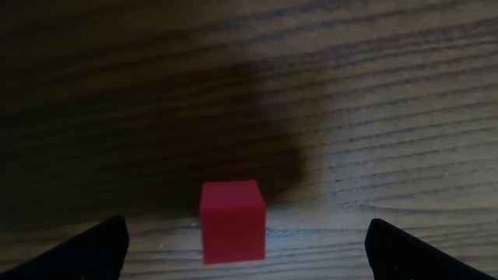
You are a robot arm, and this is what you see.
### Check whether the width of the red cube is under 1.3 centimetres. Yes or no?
No

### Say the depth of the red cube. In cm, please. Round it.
10 centimetres

